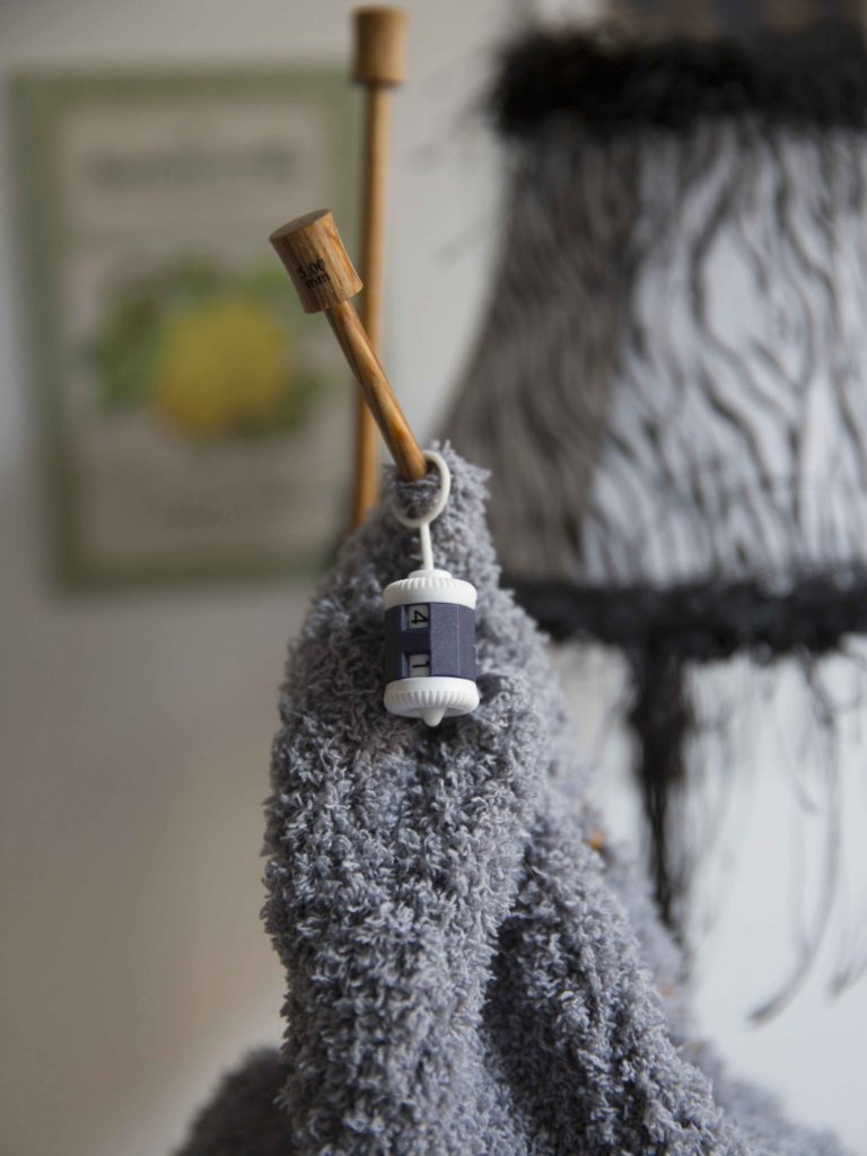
The depth of the wooden knitting needle seen at (332, 299) is 0.293 m.
